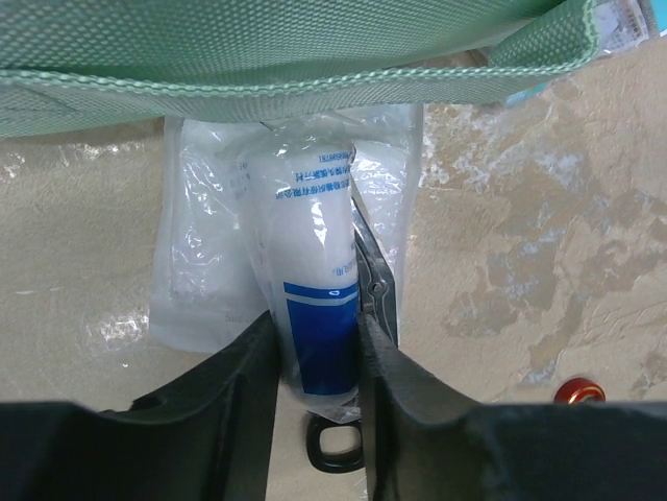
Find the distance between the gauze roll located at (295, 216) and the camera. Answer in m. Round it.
Roughly 0.11 m.
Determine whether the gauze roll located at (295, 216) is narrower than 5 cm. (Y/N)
Y.
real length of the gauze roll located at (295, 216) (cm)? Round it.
Roughly 9 cm.
